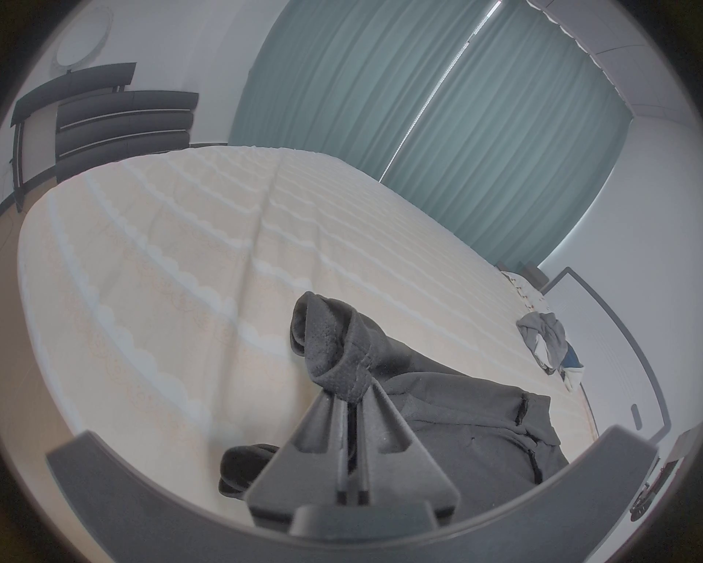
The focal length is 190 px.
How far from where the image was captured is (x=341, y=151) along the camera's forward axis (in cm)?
139.7

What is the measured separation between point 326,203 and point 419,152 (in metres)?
1.301

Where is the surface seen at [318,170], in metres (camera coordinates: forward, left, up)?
(0.635, 0.121, 0.408)

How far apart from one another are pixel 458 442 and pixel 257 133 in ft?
7.498

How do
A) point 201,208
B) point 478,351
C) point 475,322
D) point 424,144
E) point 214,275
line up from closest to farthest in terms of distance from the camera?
point 214,275, point 201,208, point 478,351, point 475,322, point 424,144

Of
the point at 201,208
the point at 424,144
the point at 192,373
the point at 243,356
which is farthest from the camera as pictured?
the point at 424,144

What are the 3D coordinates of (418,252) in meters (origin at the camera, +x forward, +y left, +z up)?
(0.490, -0.178, 0.076)

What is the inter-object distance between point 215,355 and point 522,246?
7.016 feet

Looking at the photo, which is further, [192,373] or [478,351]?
[478,351]

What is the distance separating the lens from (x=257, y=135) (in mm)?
1442

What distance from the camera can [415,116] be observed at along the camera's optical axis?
1.105 m

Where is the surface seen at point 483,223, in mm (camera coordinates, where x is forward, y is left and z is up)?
(1387, -1131, 491)

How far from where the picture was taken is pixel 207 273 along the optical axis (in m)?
0.155

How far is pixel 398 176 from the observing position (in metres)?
1.396

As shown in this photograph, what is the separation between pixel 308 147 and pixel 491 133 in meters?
1.506

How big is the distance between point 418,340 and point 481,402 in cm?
12.3

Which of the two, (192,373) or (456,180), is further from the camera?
(456,180)

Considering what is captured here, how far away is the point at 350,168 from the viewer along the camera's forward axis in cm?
107.8

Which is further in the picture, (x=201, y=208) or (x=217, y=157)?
(x=217, y=157)

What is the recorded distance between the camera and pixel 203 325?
4.91 inches

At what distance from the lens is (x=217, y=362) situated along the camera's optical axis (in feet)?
0.378

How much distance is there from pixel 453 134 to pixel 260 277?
1671mm

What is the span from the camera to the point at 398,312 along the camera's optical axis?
0.874 ft
